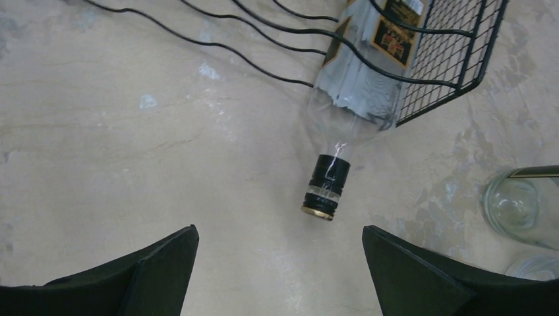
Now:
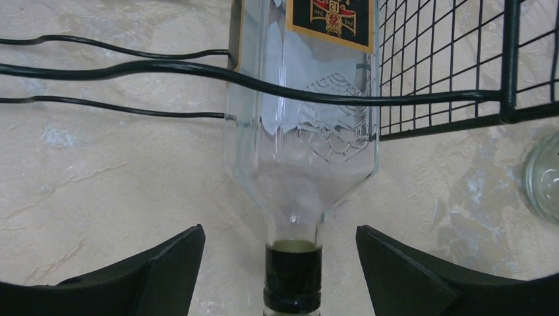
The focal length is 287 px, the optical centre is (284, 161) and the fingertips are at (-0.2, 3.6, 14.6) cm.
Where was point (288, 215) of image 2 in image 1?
[336, 141]
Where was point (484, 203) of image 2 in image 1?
[453, 202]
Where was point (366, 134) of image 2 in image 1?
[391, 109]
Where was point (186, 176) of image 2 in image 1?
[272, 118]
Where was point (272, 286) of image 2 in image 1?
[317, 174]
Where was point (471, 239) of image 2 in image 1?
[439, 223]
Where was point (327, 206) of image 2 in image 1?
[359, 143]
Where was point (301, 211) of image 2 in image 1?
[344, 141]
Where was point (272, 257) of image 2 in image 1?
[322, 158]
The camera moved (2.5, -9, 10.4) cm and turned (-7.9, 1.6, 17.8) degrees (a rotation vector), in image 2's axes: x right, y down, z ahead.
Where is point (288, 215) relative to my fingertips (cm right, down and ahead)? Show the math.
Match in image 1: (336, 141)
Lens distortion: small
Without the rotation = (336, 141) rotated by (7.9, -1.6, -17.8) degrees = (314, 87)
Parallax in y = 87 - 215 = -128 px
Pixels from centre = 87 - 161 = -74 px
Depth = (focal length * move down - pixels from centre * move ahead) / parallax = (287 * (-9) - (-74) * 10.4) / (-128) = (-2583 - (-769.6)) / (-128) = -1813.4 / (-128) = 14.2 cm
Right of the camera = (x - centre x) * depth / focal length = (288 - 284) * 14.2 / 287 = 0.2 cm
Down from the camera = (y - centre y) * depth / focal length = (215 - 161) * 14.2 / 287 = 2.7 cm
From the fingertips = (right, down, depth) - fingertips = (0.2, 2.7, 14.2) - (-0.2, 3.6, 14.6) = (0.4, -0.9, -0.4) cm
Between the fingers? maybe
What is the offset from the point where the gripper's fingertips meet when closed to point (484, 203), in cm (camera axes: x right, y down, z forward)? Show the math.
Match in image 1: (453, 202)
Lens distortion: small
Without the rotation = (453, 202) rotated by (7.9, -1.6, -17.8) degrees = (441, 111)
Parallax in y = 111 - 203 = -92 px
Pixels from centre = 111 - 161 = -50 px
Depth = (focal length * move down - pixels from centre * move ahead) / parallax = (287 * (-9) - (-50) * 10.4) / (-92) = (-2583 - (-520)) / (-92) = -2063 / (-92) = 22.4 cm
Right of the camera ~ 15.8 cm
Down from the camera ~ 3.4 cm
From the fingertips = (right, down, depth) - fingertips = (15.8, 3.4, 22.4) - (-0.2, 3.6, 14.6) = (16.0, -0.2, 7.8) cm
Between the fingers? no
